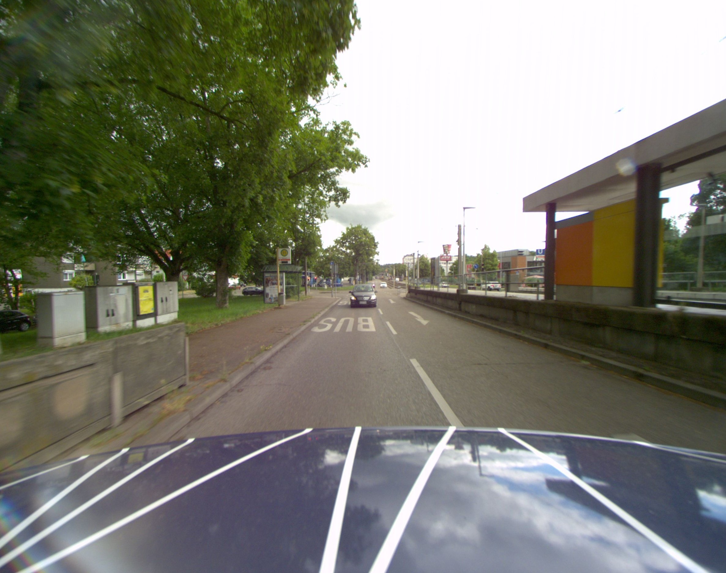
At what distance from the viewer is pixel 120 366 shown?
2.91 metres

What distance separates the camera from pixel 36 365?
4596mm

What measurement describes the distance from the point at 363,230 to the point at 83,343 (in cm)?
5830

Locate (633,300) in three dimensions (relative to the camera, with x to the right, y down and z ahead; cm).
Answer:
(471, 25, 495)

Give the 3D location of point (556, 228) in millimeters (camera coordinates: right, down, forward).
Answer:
(4650, -1406, 6802)

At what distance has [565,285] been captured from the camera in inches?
258

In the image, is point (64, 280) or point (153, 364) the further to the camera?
point (64, 280)

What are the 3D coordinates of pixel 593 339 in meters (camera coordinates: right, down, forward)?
(4.53, 1.05, 5.58)

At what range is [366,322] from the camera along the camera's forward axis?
1259 cm

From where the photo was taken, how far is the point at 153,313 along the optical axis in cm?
890

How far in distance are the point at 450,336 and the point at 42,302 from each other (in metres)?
9.60

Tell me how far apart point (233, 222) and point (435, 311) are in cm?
1097

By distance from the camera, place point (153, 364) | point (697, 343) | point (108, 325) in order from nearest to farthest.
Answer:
point (153, 364)
point (697, 343)
point (108, 325)

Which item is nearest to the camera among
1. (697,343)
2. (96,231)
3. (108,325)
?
(697,343)

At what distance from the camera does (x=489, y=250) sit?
5931cm

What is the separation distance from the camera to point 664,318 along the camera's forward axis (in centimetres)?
501

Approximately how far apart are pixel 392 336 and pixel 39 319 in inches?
321

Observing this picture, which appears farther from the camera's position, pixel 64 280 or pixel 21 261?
pixel 64 280

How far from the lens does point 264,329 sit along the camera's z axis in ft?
32.0

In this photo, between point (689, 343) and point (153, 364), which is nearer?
point (153, 364)

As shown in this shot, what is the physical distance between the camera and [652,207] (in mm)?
4462

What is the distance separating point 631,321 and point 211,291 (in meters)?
35.9

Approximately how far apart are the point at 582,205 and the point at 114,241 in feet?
40.1
